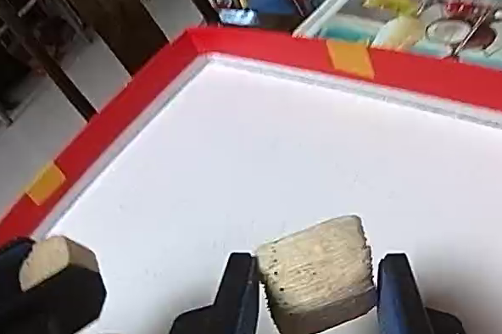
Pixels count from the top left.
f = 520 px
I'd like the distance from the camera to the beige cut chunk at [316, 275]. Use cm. 11 cm.
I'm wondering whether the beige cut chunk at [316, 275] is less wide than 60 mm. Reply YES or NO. YES.
